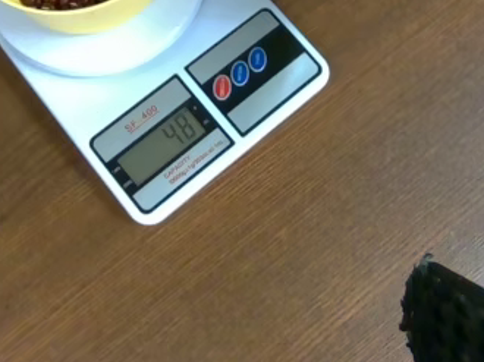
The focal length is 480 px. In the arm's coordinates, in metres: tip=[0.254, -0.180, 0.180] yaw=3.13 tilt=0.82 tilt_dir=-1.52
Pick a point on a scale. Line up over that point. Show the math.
Scale: at (166, 91)
Going straight down, the gripper lands at: (210, 290)
Offset right in the image: about -0.025 m
Offset up in the image: about 0.114 m
Image right, in the arm's axes = (cos(yaw), sin(yaw)) = (cos(3.13), sin(3.13)) = (-1.000, 0.012)
Image up, in the arm's axes = (-sin(yaw), cos(yaw)) = (-0.012, -1.000)
Move = offset right * image right + offset up * image up = -0.025 * (-1.000, 0.012) + 0.114 * (-0.012, -1.000) = (0.024, -0.114) m
Target = tip + move = (0.254, -0.180) + (0.024, -0.114) = (0.278, -0.294) m
Distance to move = sqrt(0.024^2 + (-0.114)^2) = 0.116 m
Lined up before the move (within 0.02 m)? 0.116 >= 0.02, so no
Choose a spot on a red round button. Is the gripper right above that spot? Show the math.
Red round button: at (222, 84)
Going straight down, the gripper lands at: (210, 290)
Offset right in the image: about 0.009 m
Offset up in the image: about 0.119 m
Image right, in the arm's axes = (cos(yaw), sin(yaw)) = (cos(3.13), sin(3.13)) = (-1.000, 0.012)
Image up, in the arm's axes = (-sin(yaw), cos(yaw)) = (-0.012, -1.000)
Move = offset right * image right + offset up * image up = 0.009 * (-1.000, 0.012) + 0.119 * (-0.012, -1.000) = (-0.010, -0.119) m
Target = tip + move = (0.254, -0.180) + (-0.010, -0.119) = (0.244, -0.299) m
Distance to move = sqrt((-0.010)^2 + (-0.119)^2) = 0.119 m
Lined up (within 0.02 m)? 0.119 >= 0.02, so no
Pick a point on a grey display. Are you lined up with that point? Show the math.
Grey display: at (176, 135)
Going straight down, the gripper lands at: (210, 290)
Offset right in the image: about -0.019 m
Offset up in the image: about 0.087 m
Image right, in the arm's axes = (cos(yaw), sin(yaw)) = (cos(3.13), sin(3.13)) = (-1.000, 0.012)
Image up, in the arm's axes = (-sin(yaw), cos(yaw)) = (-0.012, -1.000)
Move = offset right * image right + offset up * image up = -0.019 * (-1.000, 0.012) + 0.087 * (-0.012, -1.000) = (0.018, -0.087) m
Target = tip + move = (0.254, -0.180) + (0.018, -0.087) = (0.272, -0.267) m
Distance to move = sqrt(0.018^2 + (-0.087)^2) = 0.089 m
Lined up (within 0.02 m)? 0.089 >= 0.02, so no
